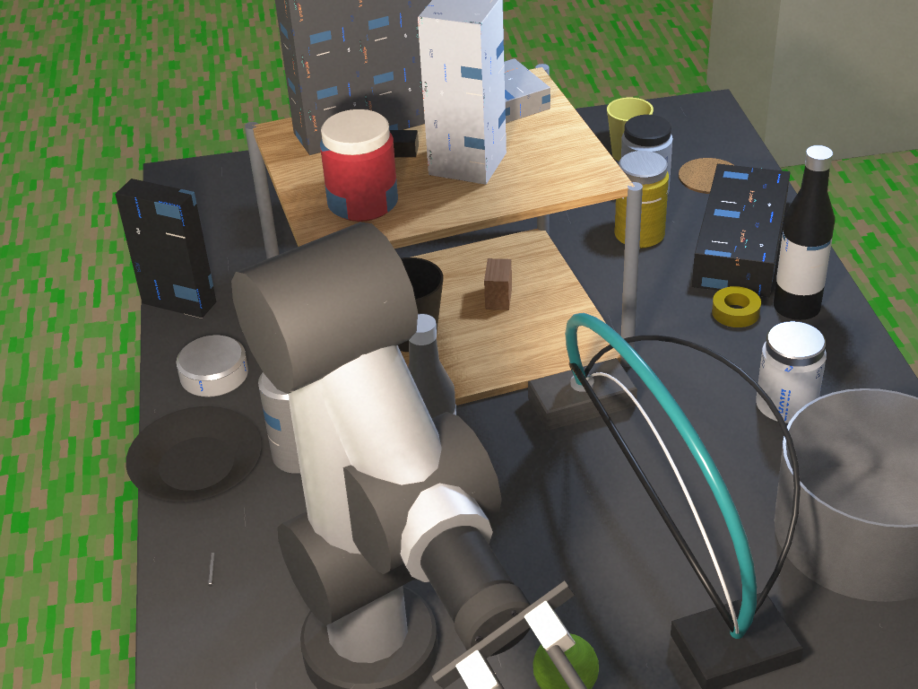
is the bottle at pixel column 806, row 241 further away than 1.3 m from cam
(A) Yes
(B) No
(A)
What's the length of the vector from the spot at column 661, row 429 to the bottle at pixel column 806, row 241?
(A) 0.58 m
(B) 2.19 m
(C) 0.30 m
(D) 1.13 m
(C)
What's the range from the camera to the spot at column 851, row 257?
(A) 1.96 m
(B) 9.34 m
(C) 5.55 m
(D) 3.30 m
(D)
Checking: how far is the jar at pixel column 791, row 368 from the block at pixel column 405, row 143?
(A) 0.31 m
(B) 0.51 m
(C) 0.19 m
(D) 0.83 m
(B)
